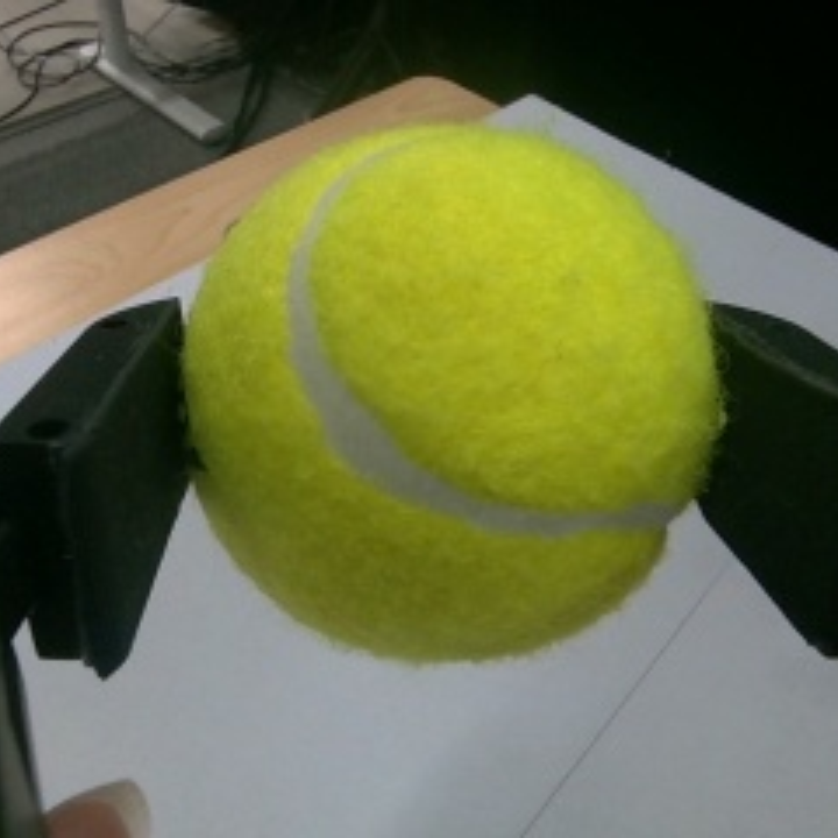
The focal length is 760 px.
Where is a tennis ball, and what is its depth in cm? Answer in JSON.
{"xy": [452, 368], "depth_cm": 8.2}
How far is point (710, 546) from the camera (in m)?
0.326
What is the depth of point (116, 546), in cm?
8.4
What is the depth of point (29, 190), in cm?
157.8
